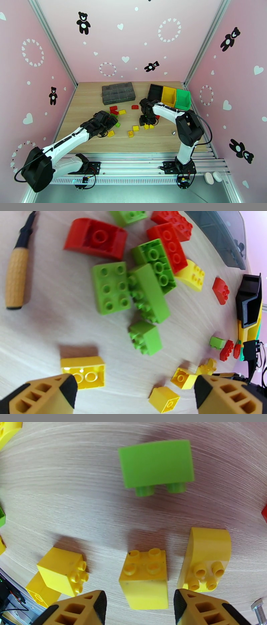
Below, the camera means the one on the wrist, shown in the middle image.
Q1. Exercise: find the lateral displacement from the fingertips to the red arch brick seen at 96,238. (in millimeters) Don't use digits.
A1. left thirty-eight millimetres

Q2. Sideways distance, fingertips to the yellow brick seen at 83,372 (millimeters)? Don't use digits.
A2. left fifty-four millimetres

